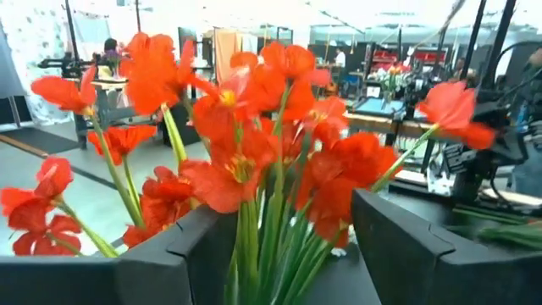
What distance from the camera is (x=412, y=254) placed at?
0.068 m

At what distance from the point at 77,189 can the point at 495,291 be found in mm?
3063

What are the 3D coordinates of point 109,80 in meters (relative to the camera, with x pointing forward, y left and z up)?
(2.989, 1.791, 0.811)

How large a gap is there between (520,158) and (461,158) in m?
0.099

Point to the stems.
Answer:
(263, 246)

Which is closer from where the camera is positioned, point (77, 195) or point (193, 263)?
point (193, 263)

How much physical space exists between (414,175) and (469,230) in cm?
27.7

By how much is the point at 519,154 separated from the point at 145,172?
3050mm

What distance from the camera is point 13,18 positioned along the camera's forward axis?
12.034ft

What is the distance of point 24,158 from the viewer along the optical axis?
3042mm

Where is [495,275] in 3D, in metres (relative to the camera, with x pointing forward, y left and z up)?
(0.046, -0.038, -0.020)

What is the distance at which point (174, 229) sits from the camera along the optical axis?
2.79 inches

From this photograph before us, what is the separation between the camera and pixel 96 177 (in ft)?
8.957

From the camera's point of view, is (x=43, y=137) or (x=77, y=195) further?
(x=43, y=137)

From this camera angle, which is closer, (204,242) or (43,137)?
(204,242)

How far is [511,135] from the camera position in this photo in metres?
0.508

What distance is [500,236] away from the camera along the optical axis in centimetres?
56.1

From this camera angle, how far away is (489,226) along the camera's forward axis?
0.604 m
